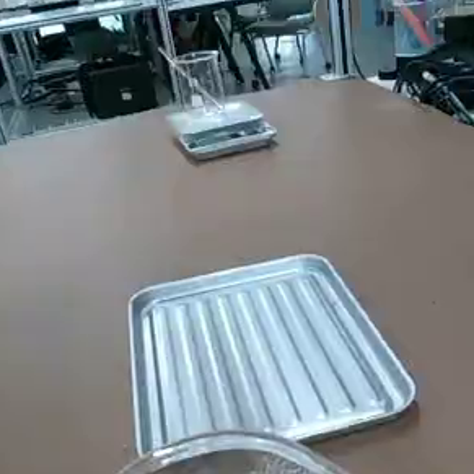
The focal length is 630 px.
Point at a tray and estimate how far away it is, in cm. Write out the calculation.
Pixel: (267, 347)
Edges: (133, 361), (384, 342)
Apparent size = √((384 - 133)² + (361 - 342)²) = 252 px
Actual size ≈ 20.5 cm
Depth = focal length · actual size / apparent size = 630 · 20.5 / 252 = 51.2 cm
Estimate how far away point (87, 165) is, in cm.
105.8
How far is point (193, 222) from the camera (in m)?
0.781
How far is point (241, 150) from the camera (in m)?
1.000
